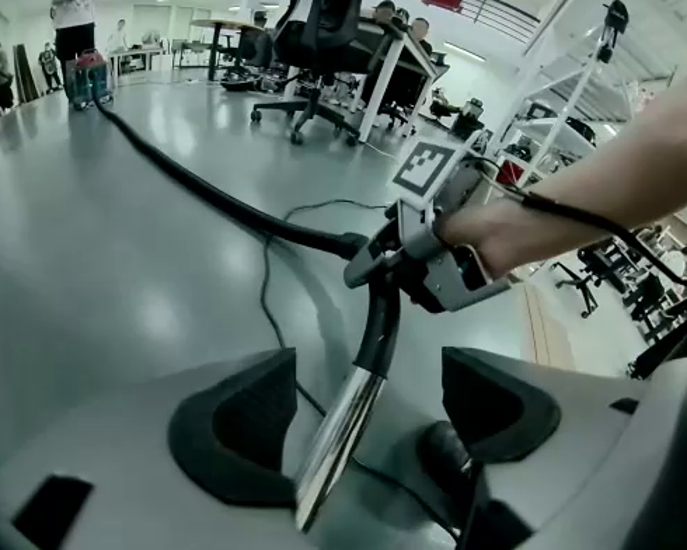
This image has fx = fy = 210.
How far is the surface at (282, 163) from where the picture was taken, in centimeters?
76.7 cm.
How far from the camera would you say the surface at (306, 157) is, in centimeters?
85.5 cm.
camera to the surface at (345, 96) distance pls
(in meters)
2.296 m.
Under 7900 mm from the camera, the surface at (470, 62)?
Yes.
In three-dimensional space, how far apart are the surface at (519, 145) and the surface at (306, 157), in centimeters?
232.4 cm.
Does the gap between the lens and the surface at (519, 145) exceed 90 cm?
Yes.
